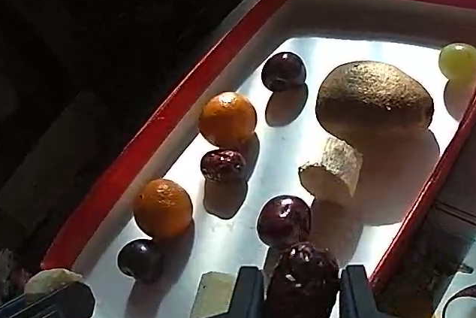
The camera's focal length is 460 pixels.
[request] What's the physical length of the kiwi at [363, 99]?
[reply] 0.059 meters
[request] How long would a straight line from the kiwi at [363, 99] to the red-rimmed white tray at [334, 21] be?
[reply] 0.140 meters
